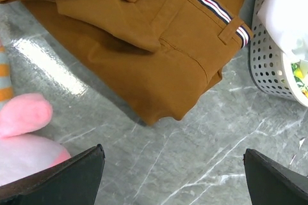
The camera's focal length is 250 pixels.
Relative to my gripper, is the pink striped plush at (5, 128) on the left or the right?
A. left
B. right
Answer: A. left
What forward advance puts the fingertips level with the pink striped plush at (5, 128)?
A. 2.7 cm
B. 18.6 cm
C. 5.1 cm
D. 9.8 cm
Answer: A. 2.7 cm
